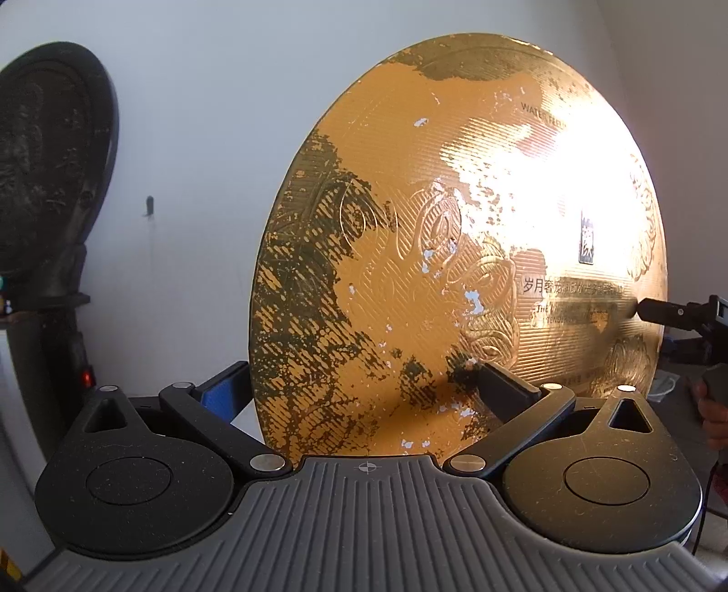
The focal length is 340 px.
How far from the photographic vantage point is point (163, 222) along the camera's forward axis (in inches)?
11.55

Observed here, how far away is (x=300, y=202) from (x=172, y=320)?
270 millimetres

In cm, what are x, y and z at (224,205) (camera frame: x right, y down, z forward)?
(-14.9, -8.2, 31.5)

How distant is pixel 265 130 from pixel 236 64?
0.092 meters

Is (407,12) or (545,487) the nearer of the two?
(545,487)

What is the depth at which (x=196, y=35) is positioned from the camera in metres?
0.270

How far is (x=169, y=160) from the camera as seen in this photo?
28.8 centimetres

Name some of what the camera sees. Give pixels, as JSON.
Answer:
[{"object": "box", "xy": [432, 255]}]

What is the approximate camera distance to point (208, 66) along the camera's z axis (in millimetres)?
285

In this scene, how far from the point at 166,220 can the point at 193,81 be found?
0.511ft

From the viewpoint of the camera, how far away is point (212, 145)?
303 mm

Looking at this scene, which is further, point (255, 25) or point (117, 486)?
point (255, 25)

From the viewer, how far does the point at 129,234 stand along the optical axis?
280mm

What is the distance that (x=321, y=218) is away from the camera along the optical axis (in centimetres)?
11.7

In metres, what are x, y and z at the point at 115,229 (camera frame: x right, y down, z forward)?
(-0.262, -0.059, 0.273)

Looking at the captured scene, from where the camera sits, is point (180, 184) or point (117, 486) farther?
point (180, 184)

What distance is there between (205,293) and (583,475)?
341 millimetres

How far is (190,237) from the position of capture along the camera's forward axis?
0.306m
